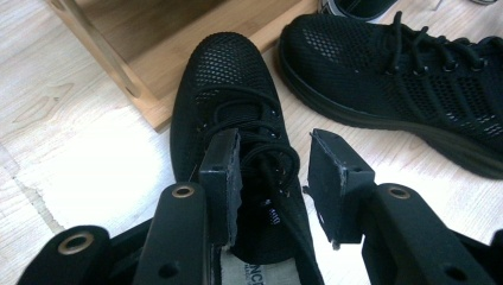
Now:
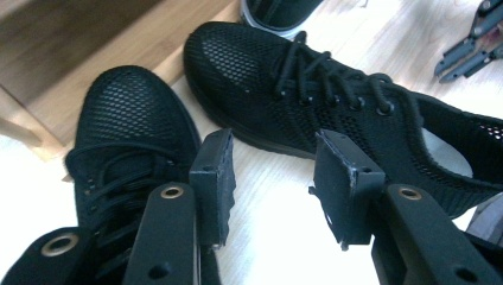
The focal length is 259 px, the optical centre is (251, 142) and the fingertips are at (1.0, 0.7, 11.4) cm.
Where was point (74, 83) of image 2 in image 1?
[169, 48]
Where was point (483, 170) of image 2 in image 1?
out of view
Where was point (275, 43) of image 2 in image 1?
[372, 26]
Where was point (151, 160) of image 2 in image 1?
[258, 108]
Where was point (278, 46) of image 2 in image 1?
[376, 29]
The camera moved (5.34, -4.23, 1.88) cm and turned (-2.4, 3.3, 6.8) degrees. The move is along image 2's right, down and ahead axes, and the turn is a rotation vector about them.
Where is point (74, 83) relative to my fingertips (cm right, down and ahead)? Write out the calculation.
Same point in image 1: (169, 48)
Lens distortion: small
Without the rotation = (169, 48) rotated by (2.4, -3.3, -6.8) degrees = (139, 45)
Shift in x = 139 - 74 = 65 px
Pixels from centre = 139 - 251 = -112 px
Depth = (focal length * move right - pixels from centre * move ahead) / shift = (259 * 5.34 - (-112) * 1.88) / 65 = (1383.06 - (-210.56)) / 65 = 1593.62 / 65 = 24.5 cm
Right of the camera ≈ -17.0 cm
Down from the camera ≈ -5.7 cm
Offset = (right, down, depth) - fingertips = (-17.0, -5.7, 24.5) - (1.0, 0.7, 11.4) = (-18.0, -6.4, 13.1) cm
Between the fingers? no
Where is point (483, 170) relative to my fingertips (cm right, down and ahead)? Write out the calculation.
Same point in image 1: out of view, so can't triangulate
Depth ≈ 17.9 cm
Right of the camera ≈ 16.2 cm
Down from the camera ≈ 1.9 cm
Offset = (right, down, depth) - fingertips = (16.2, 1.9, 17.9) - (1.0, 0.7, 11.4) = (15.2, 1.2, 6.5) cm
Between the fingers? no
